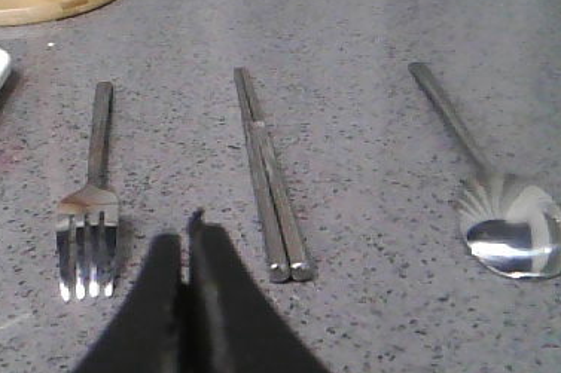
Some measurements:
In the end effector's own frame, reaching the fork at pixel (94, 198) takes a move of 3.7 centimeters left, 7.3 centimeters down and 15.7 centimeters forward.
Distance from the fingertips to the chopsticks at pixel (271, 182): 20.1 centimeters.
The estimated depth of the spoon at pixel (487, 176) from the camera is 30.8 centimeters.
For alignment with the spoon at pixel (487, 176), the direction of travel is right.
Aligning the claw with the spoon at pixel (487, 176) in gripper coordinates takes 12.5 centimeters right and 7.3 centimeters down.
